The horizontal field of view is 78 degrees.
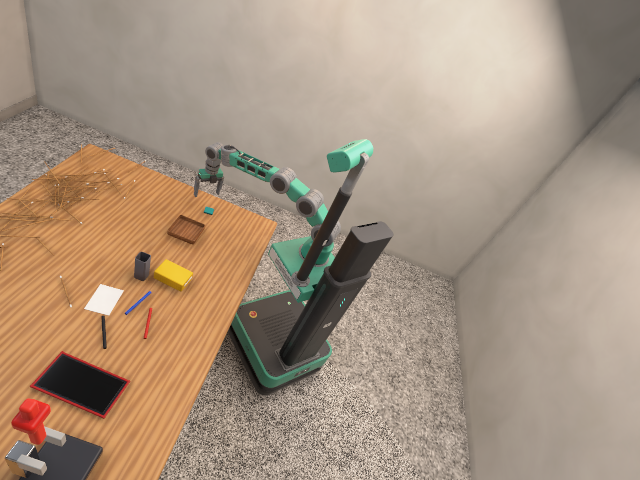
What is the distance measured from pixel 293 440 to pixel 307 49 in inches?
96.55

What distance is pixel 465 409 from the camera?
2.714 meters

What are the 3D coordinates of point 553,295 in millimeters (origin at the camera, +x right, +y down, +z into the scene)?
(1397, 332, 2345)

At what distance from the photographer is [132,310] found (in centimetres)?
159.3

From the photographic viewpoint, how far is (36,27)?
2.931 metres

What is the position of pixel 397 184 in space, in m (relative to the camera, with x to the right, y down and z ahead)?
(0.626, -0.448, 3.166)

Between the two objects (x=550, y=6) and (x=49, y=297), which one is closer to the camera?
(x=49, y=297)

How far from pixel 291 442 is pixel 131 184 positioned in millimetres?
1645

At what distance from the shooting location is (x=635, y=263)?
190.1cm

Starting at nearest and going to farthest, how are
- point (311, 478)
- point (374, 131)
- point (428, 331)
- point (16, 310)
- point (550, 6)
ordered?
1. point (16, 310)
2. point (311, 478)
3. point (550, 6)
4. point (374, 131)
5. point (428, 331)

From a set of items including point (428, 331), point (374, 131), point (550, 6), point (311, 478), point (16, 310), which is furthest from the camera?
point (428, 331)

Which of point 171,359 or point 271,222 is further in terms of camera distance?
point 271,222

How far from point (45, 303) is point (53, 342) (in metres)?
0.176

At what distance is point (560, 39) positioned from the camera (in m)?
2.347

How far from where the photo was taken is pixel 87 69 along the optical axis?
10.052 ft

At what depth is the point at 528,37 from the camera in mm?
2372

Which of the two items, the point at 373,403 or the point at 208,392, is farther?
the point at 373,403

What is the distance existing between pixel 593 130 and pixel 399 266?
1747 mm

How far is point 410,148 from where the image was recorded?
295.5cm

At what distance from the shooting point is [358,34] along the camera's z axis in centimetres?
254.1

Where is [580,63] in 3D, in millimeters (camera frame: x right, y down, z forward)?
(1598, -1082, 2404)

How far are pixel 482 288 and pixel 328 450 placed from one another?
5.756 feet

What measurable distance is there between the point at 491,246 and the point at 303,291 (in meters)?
2.126
